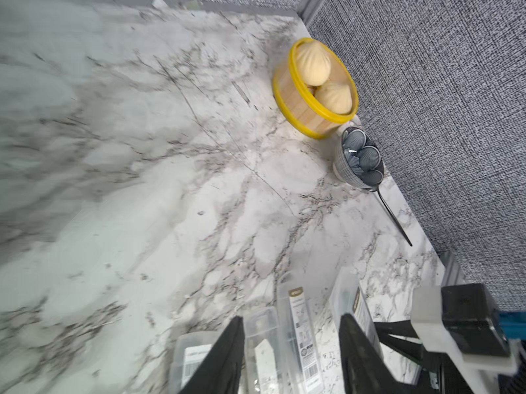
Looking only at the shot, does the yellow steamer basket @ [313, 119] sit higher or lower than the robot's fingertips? higher
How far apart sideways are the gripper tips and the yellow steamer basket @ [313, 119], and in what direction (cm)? 4.5 to the right
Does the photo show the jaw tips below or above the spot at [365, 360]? above
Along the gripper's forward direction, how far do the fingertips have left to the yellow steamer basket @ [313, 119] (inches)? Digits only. 13.5
